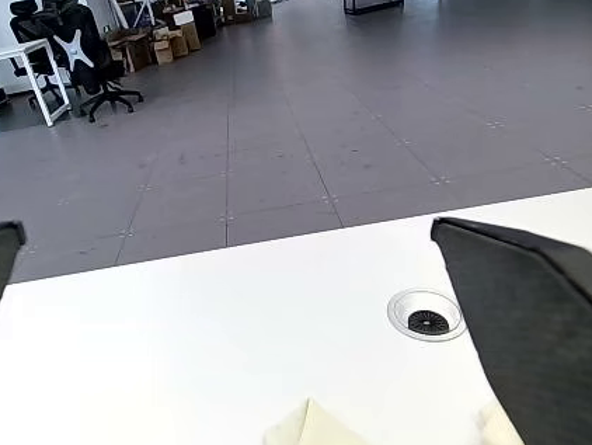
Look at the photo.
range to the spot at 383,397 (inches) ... 12.8
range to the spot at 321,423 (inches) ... 12.2
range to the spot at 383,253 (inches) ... 18.9
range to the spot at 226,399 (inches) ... 13.5
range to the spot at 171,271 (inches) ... 20.0
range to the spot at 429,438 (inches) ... 11.5
